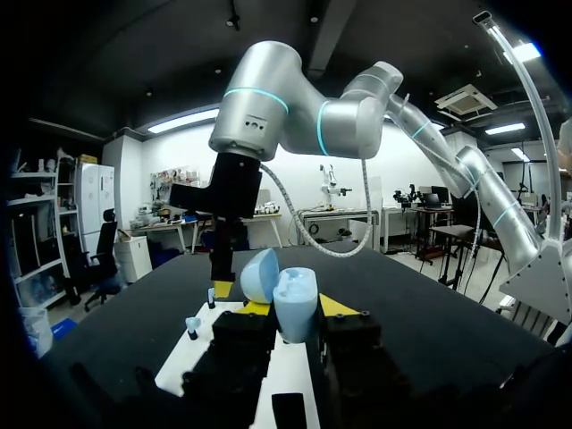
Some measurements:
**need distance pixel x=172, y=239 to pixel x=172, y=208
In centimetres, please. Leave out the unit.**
56

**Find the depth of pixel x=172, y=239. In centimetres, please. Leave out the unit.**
275

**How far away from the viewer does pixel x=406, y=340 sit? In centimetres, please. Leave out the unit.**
17

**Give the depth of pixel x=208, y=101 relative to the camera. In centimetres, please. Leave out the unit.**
235

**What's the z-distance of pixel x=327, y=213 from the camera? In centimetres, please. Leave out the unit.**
225

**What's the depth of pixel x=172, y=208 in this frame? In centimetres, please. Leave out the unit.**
284

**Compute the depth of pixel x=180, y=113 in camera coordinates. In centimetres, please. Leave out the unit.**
224

